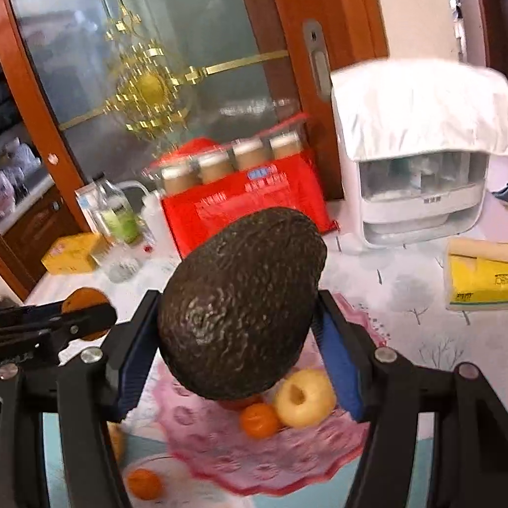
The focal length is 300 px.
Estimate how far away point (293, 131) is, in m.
0.522
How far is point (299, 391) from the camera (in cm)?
28.3
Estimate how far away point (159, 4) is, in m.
0.497
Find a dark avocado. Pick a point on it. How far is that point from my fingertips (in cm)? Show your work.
Where the fingertips would meet: pixel (240, 298), depth ≈ 12.9 cm
Dark avocado: pixel (237, 304), depth ≈ 9.0 cm
Ahead = object depth − fingertip depth = 9.0 − 12.9 = -3.9 cm
Right of the fingertips ≈ -0.1 cm
Down from the fingertips ≈ -0.9 cm
Total distance = √(ahead² + right² + down²) = √((-3.9)² + (-0.1)² + (-0.9)²) = 4.0 cm
